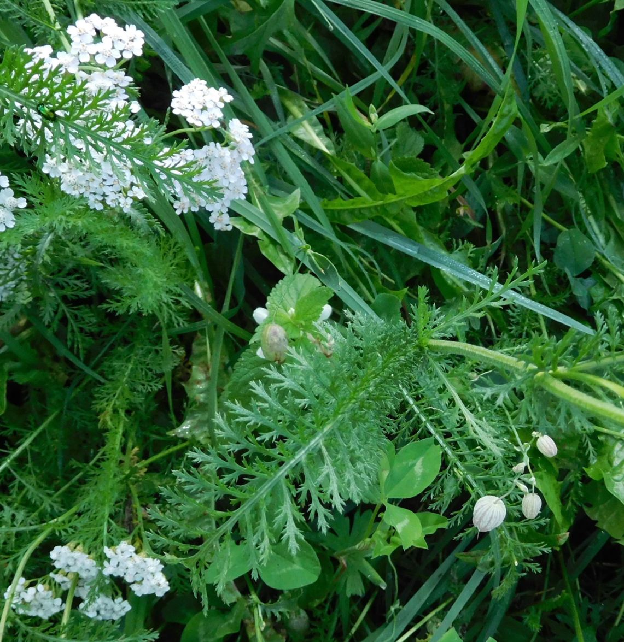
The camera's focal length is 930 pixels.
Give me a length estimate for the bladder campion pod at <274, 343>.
1.3 centimetres.

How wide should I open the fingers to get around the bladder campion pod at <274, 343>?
0.9 centimetres.

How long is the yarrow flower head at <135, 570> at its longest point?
2.7 centimetres.

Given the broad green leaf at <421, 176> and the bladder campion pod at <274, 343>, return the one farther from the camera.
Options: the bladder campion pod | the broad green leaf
the broad green leaf

